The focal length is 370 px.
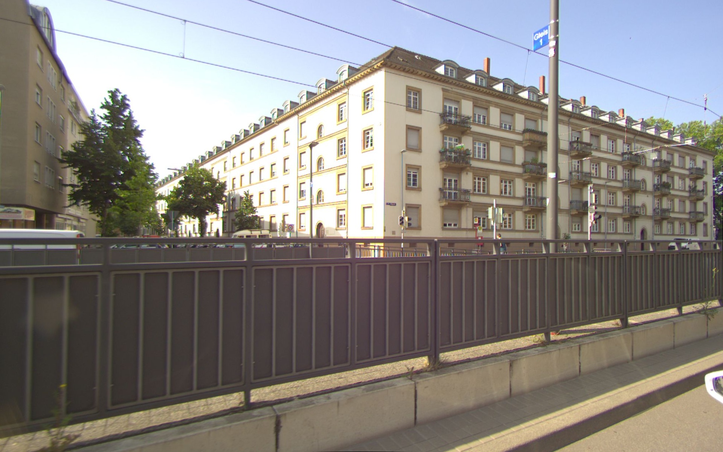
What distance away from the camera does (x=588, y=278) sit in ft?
13.4

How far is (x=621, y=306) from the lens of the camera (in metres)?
4.33

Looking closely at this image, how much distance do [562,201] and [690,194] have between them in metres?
30.5

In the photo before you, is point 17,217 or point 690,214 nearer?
point 17,217

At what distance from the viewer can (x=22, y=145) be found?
82.0 feet

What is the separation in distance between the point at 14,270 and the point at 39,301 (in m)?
3.01

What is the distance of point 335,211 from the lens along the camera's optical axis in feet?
114

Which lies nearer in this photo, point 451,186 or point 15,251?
point 15,251

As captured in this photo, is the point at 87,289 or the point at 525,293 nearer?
the point at 525,293

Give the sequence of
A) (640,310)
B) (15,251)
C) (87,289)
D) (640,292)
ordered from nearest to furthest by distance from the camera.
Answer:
(640,292)
(640,310)
(87,289)
(15,251)

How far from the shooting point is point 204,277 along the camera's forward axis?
1019cm

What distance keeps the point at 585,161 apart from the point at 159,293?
4692cm

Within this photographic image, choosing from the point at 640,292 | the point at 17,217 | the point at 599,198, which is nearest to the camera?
the point at 640,292

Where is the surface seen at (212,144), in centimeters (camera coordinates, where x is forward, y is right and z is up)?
(6508, -2667, 1421)

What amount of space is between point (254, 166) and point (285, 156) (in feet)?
30.5

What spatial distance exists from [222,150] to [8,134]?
36.5 metres

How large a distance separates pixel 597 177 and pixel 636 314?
156 feet

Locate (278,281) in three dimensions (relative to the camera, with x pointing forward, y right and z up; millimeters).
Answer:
(11281, -2618, -1545)

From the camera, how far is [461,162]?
3300 cm

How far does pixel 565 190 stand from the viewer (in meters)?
41.5

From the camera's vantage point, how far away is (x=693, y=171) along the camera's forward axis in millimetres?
55908

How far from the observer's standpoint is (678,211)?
55.1 metres

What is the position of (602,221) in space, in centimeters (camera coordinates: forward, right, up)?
(4475, 2872, 86)
